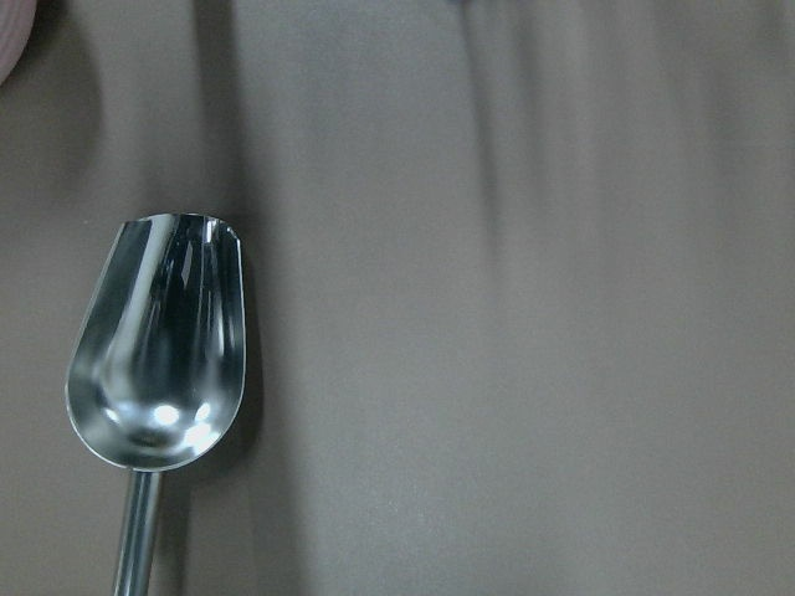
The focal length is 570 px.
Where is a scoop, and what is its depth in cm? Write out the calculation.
Location: (158, 360)
Endpoints: (67, 404), (239, 404)
Span in pixels = 239 - 67 = 172 px
Real span ≈ 9.2 cm
Depth = focal length * real span / span in pixels = 570 * 9.2 / 172 = 30.5 cm
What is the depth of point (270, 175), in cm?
35.5
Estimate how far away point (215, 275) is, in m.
0.34
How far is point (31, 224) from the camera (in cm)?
35.3
